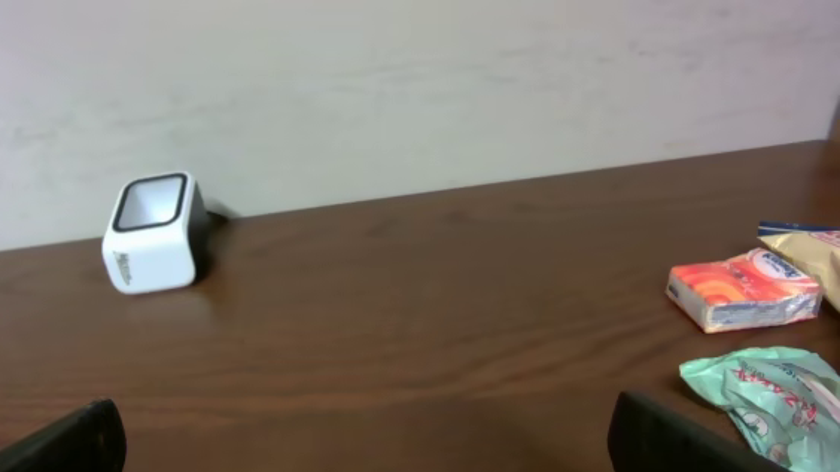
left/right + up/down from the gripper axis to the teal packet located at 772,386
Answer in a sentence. It's 8.7 inches right and 3.7 inches down in the gripper's frame.
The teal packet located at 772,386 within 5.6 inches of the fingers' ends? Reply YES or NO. NO
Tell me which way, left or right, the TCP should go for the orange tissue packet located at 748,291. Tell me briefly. right
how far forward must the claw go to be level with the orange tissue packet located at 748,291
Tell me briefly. Roughly 9.1 inches ahead of the tips.
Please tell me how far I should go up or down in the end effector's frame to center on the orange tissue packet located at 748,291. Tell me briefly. Move the gripper 3.4 inches down.
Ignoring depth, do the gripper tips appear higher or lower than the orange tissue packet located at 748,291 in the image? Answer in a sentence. In the image, the gripper tips appear lower than the orange tissue packet located at 748,291.
